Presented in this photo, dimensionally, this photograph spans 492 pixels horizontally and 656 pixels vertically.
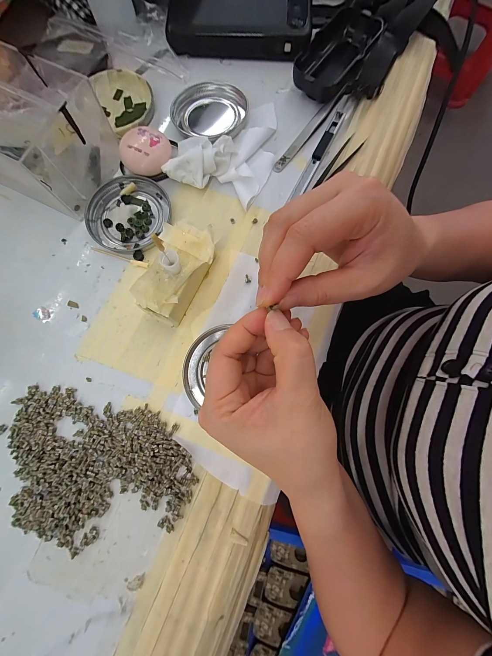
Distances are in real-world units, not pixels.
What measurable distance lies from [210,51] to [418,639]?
56.2 cm

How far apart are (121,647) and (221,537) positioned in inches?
3.94

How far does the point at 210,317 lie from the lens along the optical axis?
23.0 centimetres

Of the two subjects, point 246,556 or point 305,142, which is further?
point 305,142

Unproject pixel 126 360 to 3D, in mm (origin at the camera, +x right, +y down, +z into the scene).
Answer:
(-105, 28, 223)

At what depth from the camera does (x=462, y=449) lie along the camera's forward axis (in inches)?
6.35

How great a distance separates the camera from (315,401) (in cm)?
13.5

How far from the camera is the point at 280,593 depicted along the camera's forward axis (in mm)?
419

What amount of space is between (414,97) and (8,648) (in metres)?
0.599

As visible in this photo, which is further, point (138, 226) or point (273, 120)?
point (273, 120)

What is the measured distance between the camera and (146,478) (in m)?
0.197

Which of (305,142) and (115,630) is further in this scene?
(305,142)

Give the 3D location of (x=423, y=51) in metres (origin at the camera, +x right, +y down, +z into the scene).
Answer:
(0.205, -0.318, 0.293)

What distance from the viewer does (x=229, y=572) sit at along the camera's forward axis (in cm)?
18.7

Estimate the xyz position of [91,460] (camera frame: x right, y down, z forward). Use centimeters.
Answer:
(-12.3, 10.5, 20.2)

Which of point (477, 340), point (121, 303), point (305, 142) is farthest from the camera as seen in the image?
point (305, 142)

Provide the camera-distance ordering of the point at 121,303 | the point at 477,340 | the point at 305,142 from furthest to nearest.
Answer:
the point at 305,142
the point at 121,303
the point at 477,340

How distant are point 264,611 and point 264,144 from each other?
66.9cm

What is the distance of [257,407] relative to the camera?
0.146m

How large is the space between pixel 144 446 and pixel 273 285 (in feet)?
0.539

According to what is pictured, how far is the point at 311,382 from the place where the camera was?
0.134 meters

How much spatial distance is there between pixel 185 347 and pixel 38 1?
447 mm

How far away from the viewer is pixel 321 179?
0.837ft
